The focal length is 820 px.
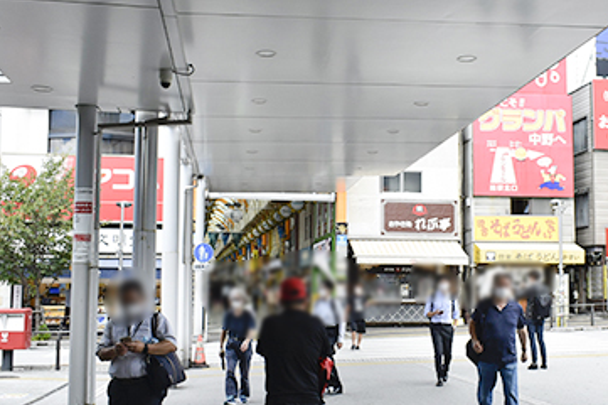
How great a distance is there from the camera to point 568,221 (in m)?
37.7

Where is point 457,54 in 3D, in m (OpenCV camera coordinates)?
(1.82, -1.75, 9.67)

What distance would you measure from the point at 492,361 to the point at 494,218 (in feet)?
91.7

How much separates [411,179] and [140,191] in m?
23.2

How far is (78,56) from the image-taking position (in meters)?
8.72

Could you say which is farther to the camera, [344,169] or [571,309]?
[571,309]

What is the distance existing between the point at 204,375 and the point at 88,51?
879 centimetres

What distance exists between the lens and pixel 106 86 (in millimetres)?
9822

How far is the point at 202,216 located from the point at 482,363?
12852mm

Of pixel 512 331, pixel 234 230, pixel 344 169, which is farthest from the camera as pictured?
pixel 344 169

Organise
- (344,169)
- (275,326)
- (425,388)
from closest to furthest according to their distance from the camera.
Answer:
(275,326) → (425,388) → (344,169)

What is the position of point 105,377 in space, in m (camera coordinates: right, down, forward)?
(-3.74, 3.31, 15.90)

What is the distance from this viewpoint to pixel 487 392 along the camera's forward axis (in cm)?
886

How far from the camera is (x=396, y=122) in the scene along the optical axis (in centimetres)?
1345

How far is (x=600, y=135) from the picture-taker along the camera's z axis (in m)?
38.2

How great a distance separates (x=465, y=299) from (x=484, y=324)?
19.0 feet

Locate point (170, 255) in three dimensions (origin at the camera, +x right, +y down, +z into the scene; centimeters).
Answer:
(-252, 102, 1597)

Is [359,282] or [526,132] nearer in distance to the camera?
[359,282]

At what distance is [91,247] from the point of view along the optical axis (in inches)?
386

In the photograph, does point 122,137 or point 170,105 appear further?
point 122,137

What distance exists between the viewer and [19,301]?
34135 mm

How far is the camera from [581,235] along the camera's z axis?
38711 mm

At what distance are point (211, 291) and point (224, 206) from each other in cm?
1668
